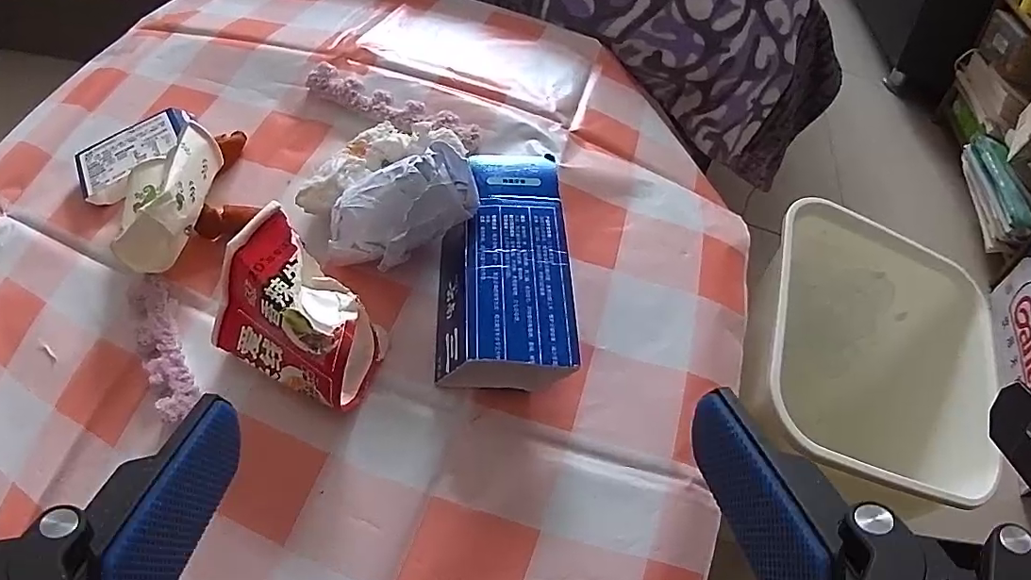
* **the blue box at (507,322) measured width:** 7 centimetres
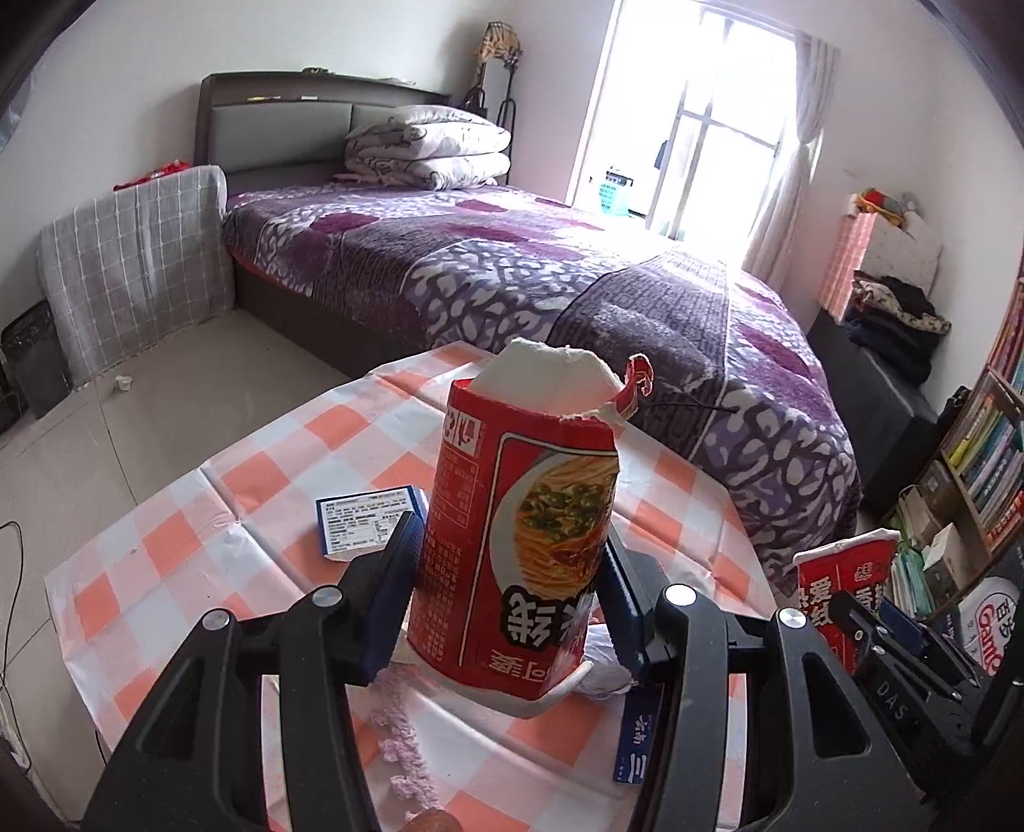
* **the red noodle carton at (524,484) measured width:** 4 centimetres
